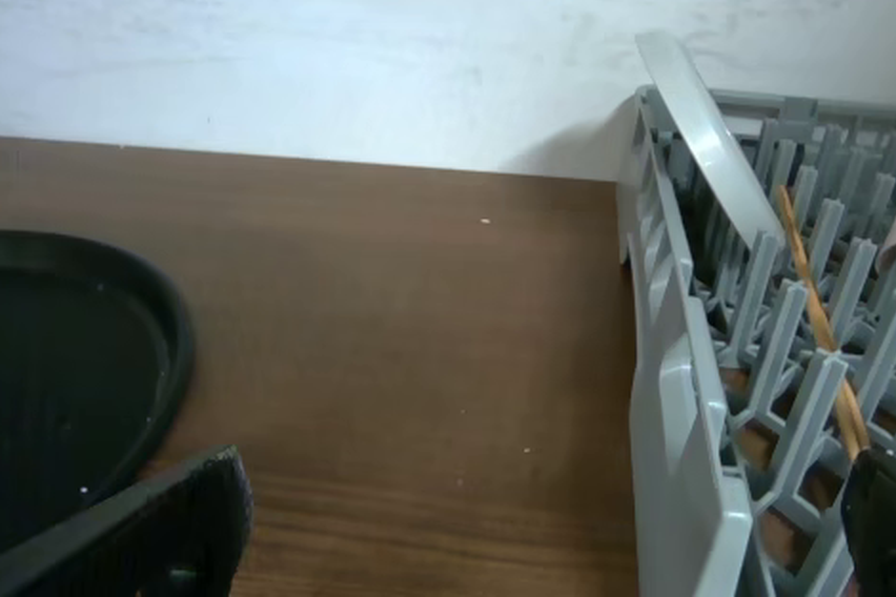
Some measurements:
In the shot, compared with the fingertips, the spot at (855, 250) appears higher.
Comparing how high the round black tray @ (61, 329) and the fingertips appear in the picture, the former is higher.
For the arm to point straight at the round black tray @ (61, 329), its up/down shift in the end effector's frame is 12.8 cm down.
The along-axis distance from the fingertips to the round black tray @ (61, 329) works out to 24.7 cm.
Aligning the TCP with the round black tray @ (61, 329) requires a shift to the left.
